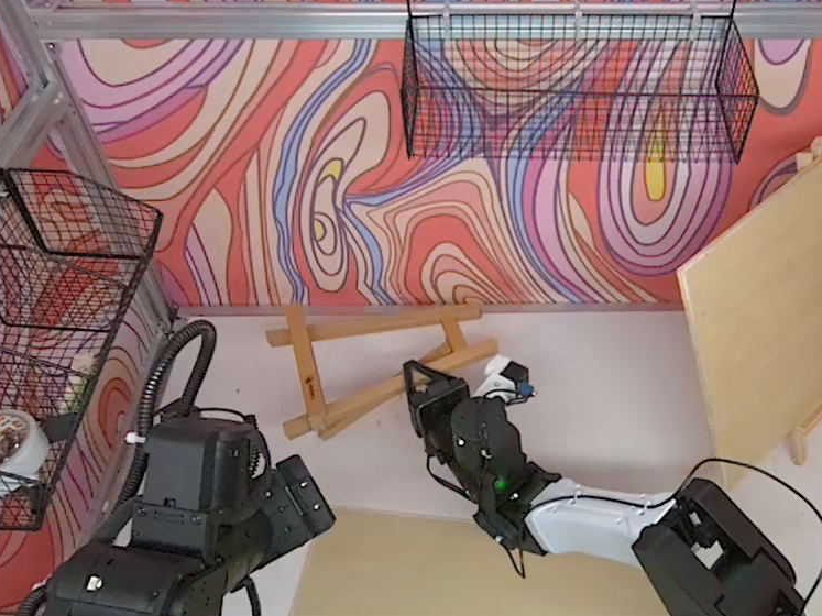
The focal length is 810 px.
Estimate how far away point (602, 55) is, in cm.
98.2
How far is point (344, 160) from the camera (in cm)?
107.5
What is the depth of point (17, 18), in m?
0.881
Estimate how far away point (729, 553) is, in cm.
67.3
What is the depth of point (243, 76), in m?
0.983
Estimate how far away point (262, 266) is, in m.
1.202
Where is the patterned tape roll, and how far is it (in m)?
(15, 441), 0.728 m
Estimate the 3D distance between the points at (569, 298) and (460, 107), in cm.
35.6
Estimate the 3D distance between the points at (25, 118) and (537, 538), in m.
0.728
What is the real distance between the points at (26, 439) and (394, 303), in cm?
61.9
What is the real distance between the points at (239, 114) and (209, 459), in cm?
65.4
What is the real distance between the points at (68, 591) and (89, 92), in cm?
75.4
